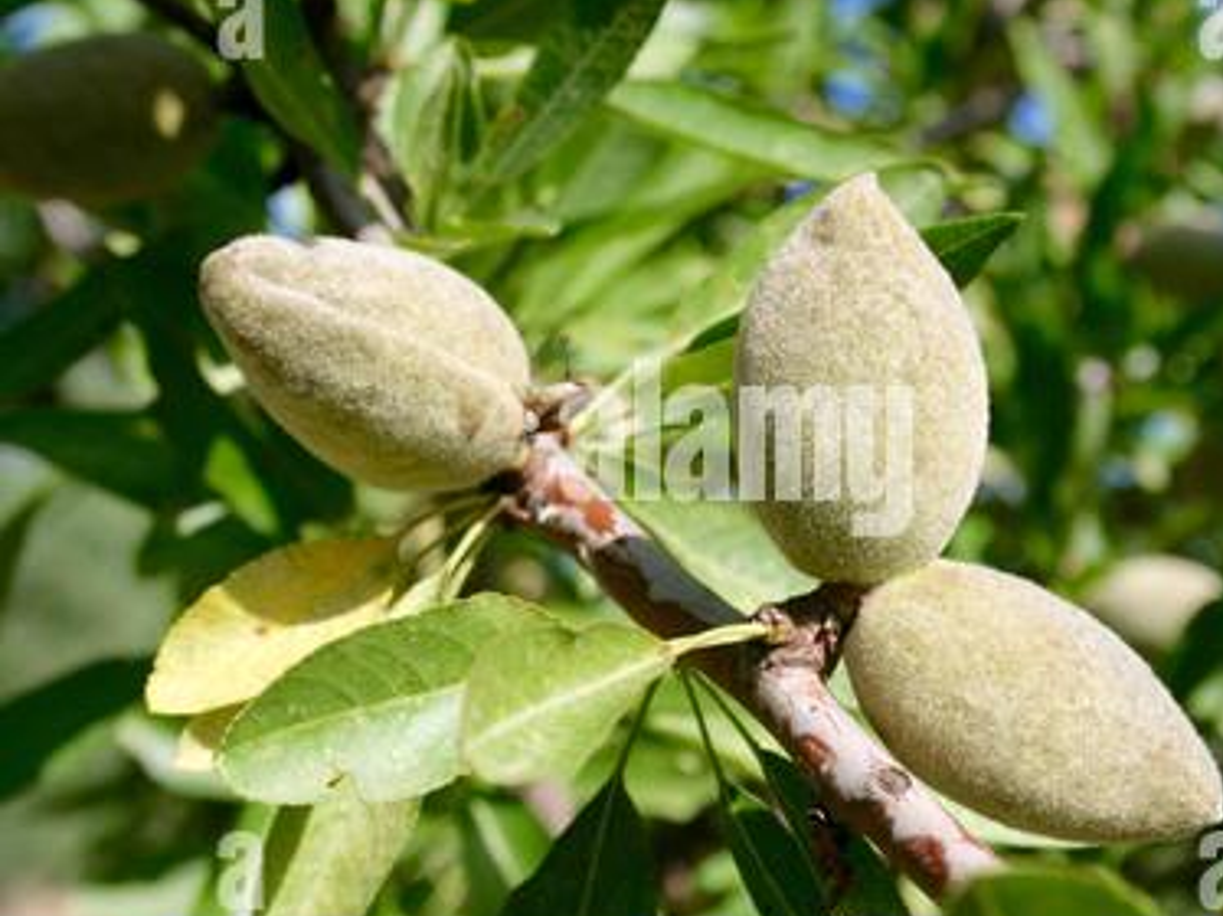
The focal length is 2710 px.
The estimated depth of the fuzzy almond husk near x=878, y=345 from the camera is 254 mm.
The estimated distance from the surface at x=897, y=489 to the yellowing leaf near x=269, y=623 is 69 mm.
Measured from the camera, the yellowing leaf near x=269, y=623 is 281 mm away.
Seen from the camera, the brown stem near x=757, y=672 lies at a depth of 258 mm.
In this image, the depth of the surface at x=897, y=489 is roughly 257 mm.
